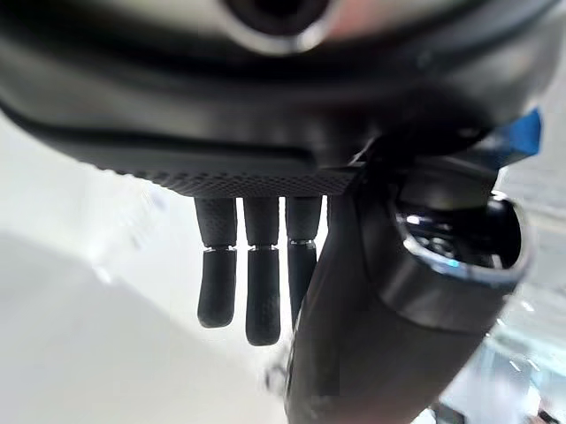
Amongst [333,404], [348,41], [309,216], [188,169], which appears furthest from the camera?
[309,216]

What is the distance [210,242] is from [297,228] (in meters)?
0.04

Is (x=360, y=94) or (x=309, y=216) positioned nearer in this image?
(x=360, y=94)

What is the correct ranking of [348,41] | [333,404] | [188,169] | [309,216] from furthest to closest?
[309,216] → [333,404] → [188,169] → [348,41]

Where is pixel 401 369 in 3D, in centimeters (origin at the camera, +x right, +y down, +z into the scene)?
(2.7, 3.8, 6.9)

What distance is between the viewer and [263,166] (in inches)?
2.40

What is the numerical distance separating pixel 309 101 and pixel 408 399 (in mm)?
83

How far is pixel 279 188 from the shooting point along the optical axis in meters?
0.08

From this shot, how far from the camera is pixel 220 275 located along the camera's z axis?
0.446 ft

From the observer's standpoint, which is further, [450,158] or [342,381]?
[342,381]

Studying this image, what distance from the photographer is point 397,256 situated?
0.05m

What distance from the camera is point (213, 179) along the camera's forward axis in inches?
2.80

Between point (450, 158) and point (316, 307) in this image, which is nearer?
point (450, 158)

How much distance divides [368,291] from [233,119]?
0.150ft

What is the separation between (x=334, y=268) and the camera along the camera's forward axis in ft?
0.23

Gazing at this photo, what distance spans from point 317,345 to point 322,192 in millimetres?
46

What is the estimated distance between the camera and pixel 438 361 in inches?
2.55

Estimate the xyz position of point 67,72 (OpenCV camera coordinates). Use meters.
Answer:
(-0.036, -0.023, 0.041)

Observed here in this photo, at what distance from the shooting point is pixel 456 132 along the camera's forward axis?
0.05m

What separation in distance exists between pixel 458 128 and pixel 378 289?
0.116 ft

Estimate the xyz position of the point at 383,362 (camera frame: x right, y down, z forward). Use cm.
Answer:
(2.3, 3.6, 6.9)

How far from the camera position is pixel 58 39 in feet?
0.12
